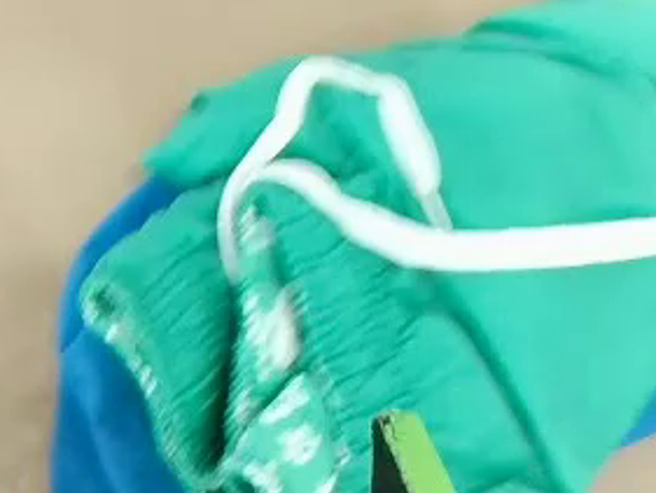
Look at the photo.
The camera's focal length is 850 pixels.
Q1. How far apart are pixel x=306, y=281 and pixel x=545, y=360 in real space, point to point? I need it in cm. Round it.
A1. 10 centimetres

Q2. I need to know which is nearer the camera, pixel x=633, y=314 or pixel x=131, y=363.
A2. pixel x=131, y=363

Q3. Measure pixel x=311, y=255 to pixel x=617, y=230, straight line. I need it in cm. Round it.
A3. 11 centimetres

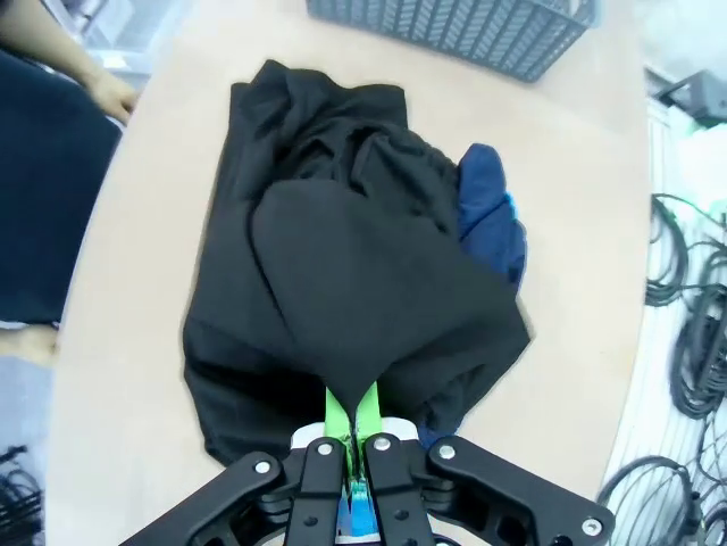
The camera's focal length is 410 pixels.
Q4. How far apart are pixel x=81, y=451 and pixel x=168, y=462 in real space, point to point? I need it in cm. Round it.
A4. 11 centimetres

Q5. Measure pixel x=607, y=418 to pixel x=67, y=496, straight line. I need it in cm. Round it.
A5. 60 centimetres

